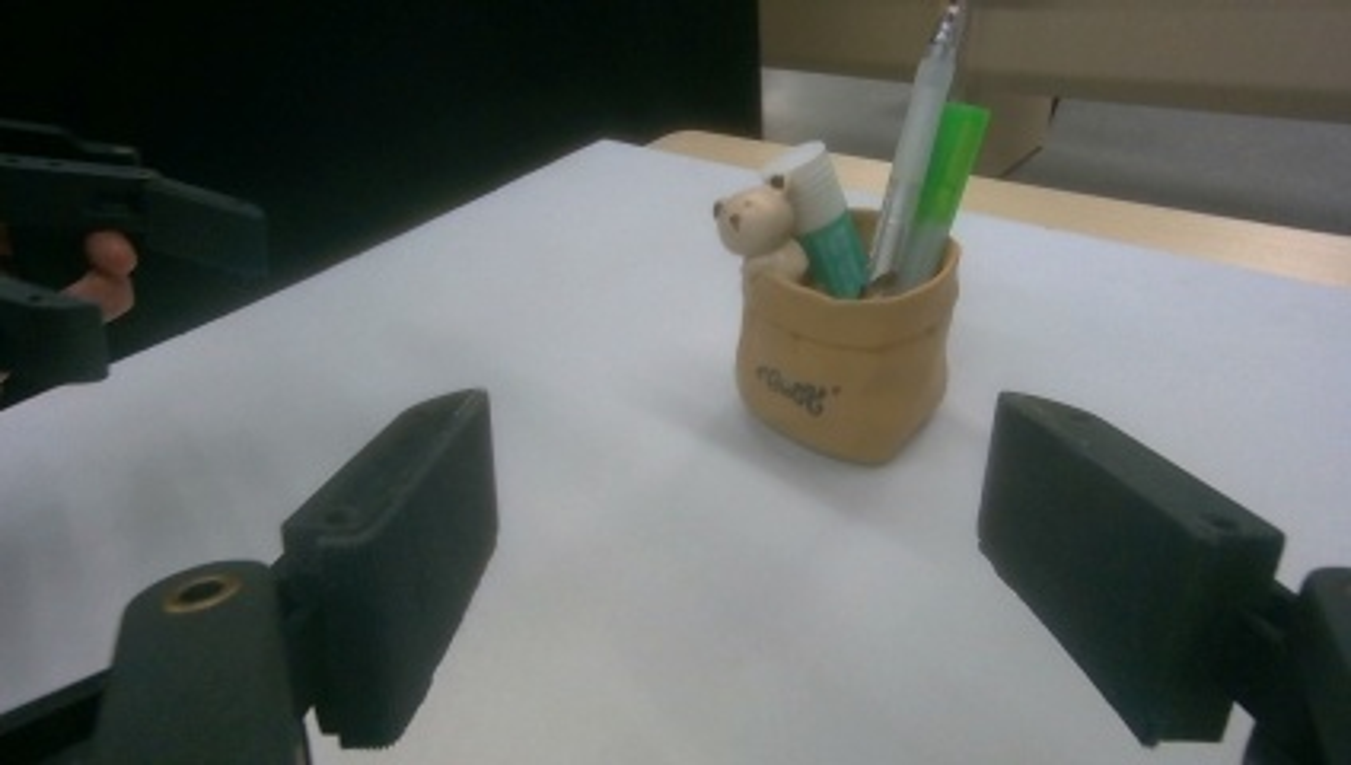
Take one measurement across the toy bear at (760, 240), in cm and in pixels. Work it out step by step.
Real size: about 3.0 cm
Endpoints: (746, 188), (769, 271)
Size in pixels = sqrt((769 - 746)^2 + (271 - 188)^2) = 86 px
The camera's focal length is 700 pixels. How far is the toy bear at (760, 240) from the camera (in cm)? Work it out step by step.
Depth = focal length * real size / size in pixels = 700 * 3.0 / 86 = 24.4 cm
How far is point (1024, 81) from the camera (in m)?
1.474
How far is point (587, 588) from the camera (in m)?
0.246
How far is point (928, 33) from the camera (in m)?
1.547
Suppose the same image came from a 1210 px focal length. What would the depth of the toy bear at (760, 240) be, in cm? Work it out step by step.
Depth = focal length * real size / size in pixels = 1210 * 3.0 / 86 = 42.2 cm
